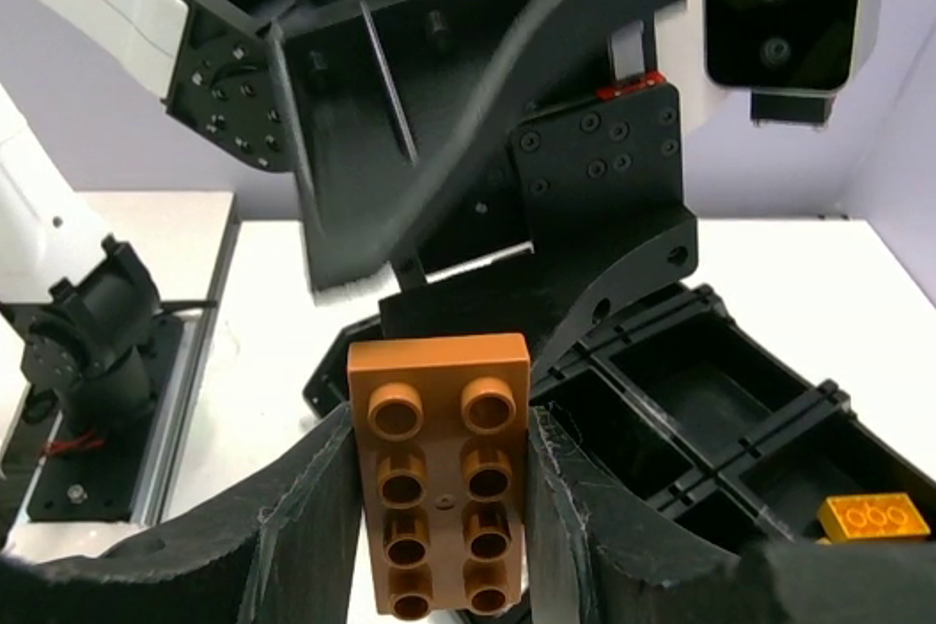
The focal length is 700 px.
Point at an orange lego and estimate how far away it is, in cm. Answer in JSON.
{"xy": [851, 516], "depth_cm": 48.9}
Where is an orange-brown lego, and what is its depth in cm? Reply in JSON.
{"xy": [438, 401], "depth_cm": 12.7}
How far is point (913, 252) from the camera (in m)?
0.717
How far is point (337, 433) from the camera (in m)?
0.123
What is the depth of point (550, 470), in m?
0.104
